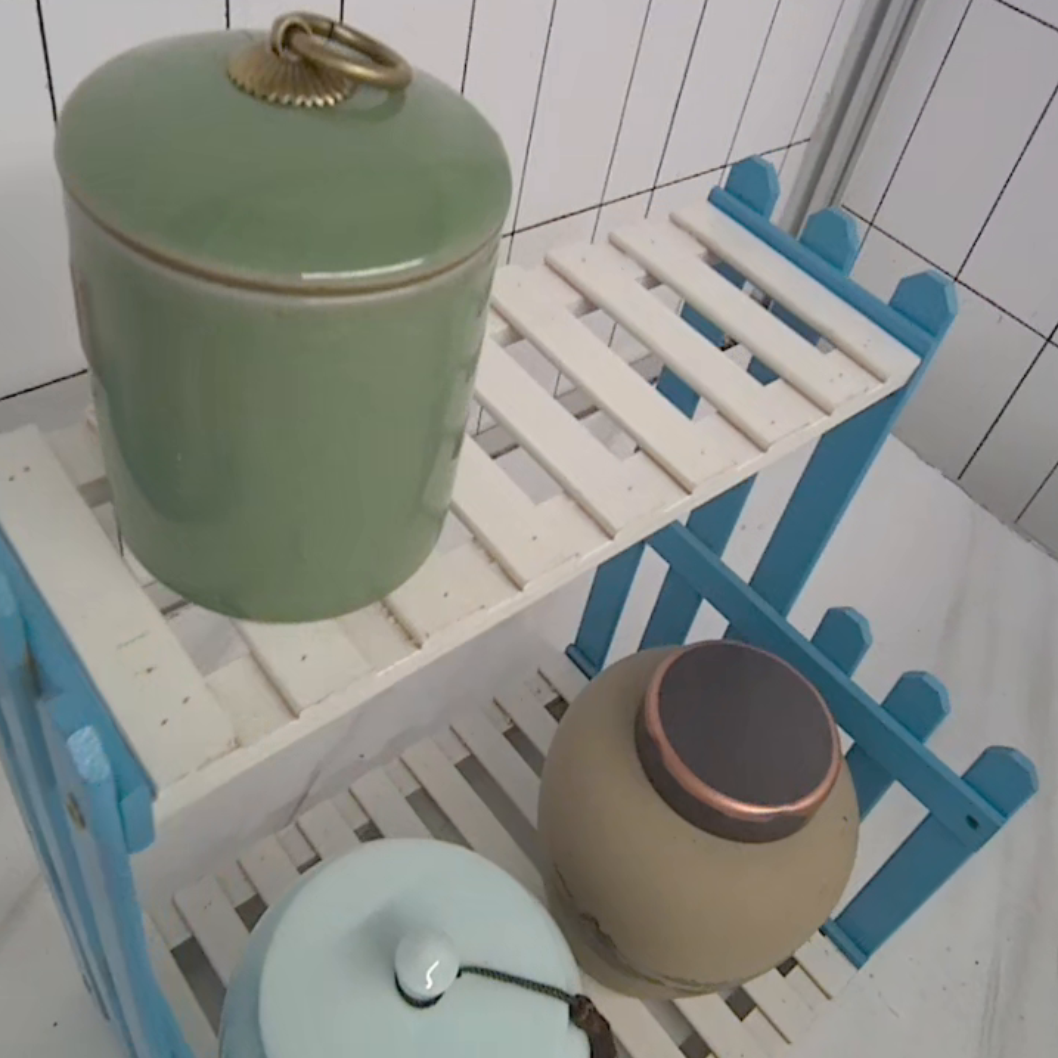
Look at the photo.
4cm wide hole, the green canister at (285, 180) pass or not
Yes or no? No.
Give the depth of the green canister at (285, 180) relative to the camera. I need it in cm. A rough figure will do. 16cm from the camera.
